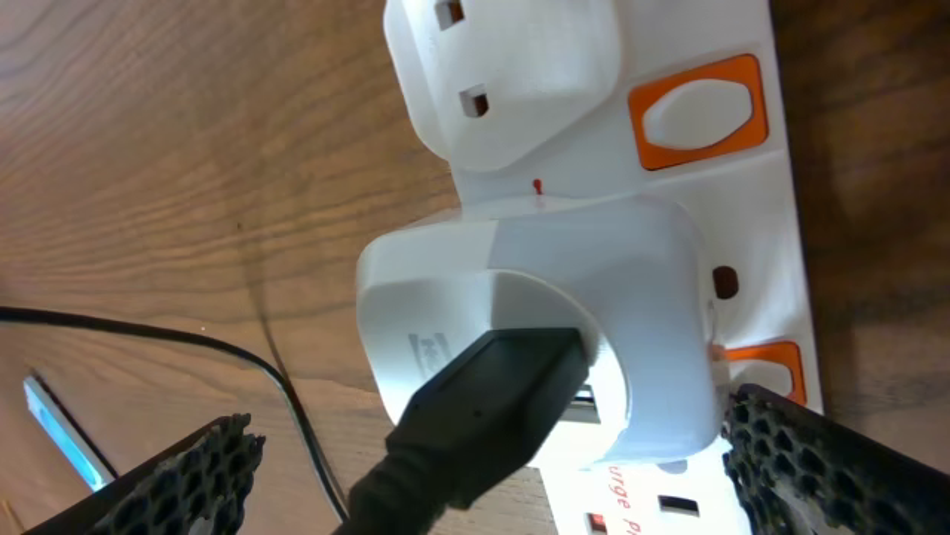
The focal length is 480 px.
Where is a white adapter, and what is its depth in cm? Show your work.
Pixel: (595, 104)
Edge pixels: (359, 267), (802, 267)
Size in pixels = 802 - 359 = 443 px
Real size: about 8.3 cm
Distance from the camera = focal length * real size / size in pixels = 480 * 8.3 / 443 = 9.0 cm
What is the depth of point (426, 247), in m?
0.086
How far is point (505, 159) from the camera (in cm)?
10.1
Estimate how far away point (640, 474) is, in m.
0.113
